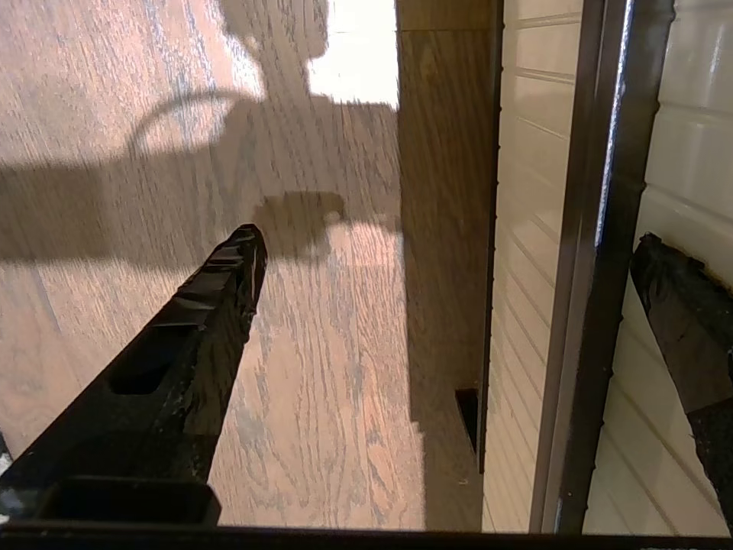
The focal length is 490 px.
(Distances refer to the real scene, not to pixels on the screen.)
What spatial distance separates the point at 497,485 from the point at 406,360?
0.156 metres

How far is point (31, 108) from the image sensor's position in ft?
1.208

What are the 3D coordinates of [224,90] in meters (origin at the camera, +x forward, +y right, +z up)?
(0.371, -0.104, 0.136)

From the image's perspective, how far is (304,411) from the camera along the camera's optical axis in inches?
19.34

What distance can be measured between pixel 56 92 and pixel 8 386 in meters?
0.265

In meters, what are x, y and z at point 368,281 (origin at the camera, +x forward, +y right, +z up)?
(0.438, 0.002, -0.006)

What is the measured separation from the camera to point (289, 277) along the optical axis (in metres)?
0.433

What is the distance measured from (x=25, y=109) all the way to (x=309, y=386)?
1.027ft

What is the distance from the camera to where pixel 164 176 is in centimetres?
39.3

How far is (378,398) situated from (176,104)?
0.314m

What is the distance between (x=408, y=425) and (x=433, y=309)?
137mm

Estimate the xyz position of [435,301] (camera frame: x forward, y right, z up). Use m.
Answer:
(0.450, 0.064, -0.024)

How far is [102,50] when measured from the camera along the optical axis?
1.167 feet

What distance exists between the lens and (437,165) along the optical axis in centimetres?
40.0

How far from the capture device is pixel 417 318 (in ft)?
1.497

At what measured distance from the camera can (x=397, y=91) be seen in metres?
0.376

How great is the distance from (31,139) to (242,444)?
1.053 ft

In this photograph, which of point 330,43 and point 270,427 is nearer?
point 330,43

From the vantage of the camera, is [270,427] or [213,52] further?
[270,427]

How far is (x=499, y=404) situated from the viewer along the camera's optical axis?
0.324 m

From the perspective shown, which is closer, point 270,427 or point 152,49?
point 152,49
